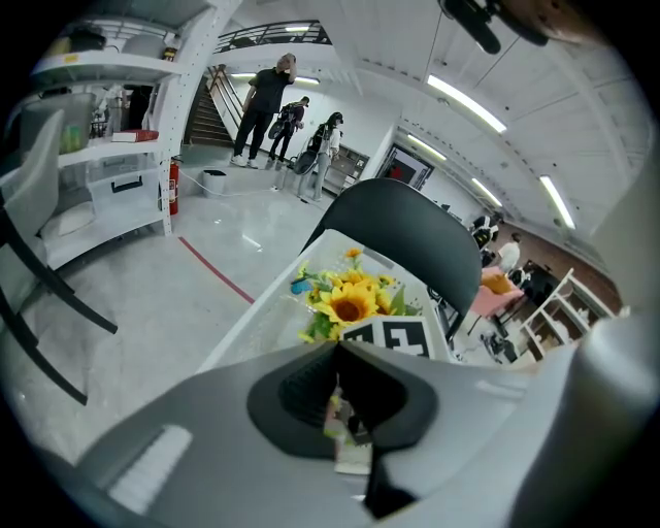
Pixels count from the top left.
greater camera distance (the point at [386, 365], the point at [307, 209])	The point at [307, 209]
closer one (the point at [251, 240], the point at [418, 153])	The point at [251, 240]
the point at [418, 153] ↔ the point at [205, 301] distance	6.5 m
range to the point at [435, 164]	4.3 m
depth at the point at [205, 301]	0.6 m
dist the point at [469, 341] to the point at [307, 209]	2.8 m
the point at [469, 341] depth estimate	1.4 m
